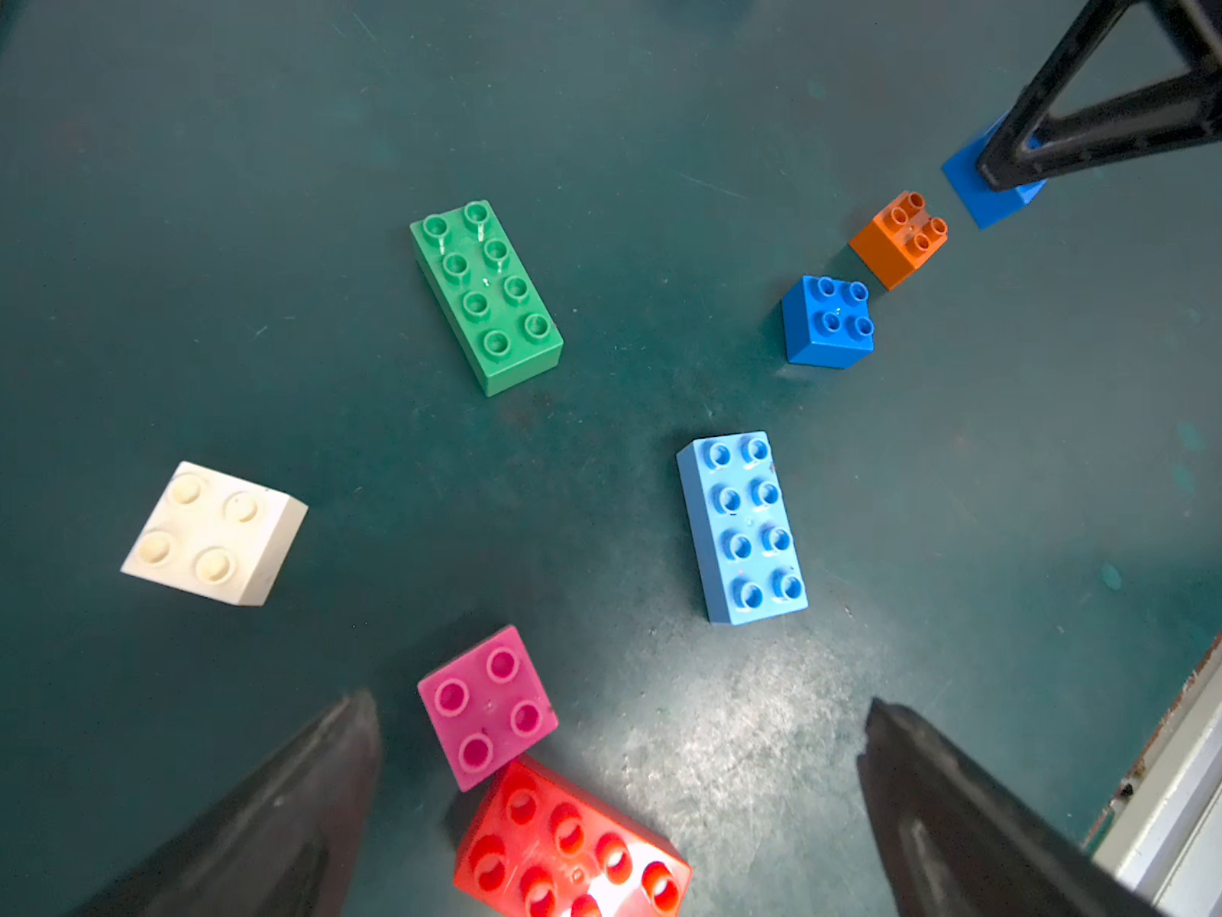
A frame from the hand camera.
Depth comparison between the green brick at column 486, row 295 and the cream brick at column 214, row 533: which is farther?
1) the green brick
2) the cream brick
1
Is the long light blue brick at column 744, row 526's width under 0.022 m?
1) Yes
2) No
2
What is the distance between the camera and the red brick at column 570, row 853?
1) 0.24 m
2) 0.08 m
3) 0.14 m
3
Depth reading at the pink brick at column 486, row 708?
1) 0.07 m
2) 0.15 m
2
